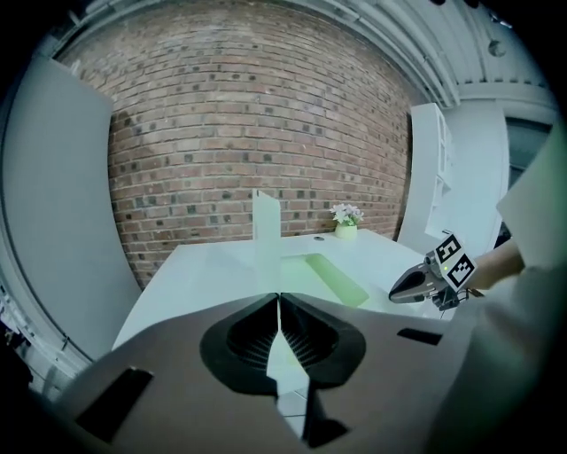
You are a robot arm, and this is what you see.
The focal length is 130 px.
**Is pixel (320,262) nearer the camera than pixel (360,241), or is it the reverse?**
pixel (320,262)

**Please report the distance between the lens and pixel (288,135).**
~59.5 cm

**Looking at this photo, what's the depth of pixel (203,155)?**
~51.2 cm

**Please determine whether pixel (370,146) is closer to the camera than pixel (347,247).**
no

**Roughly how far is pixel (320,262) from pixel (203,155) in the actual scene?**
~65.8 cm

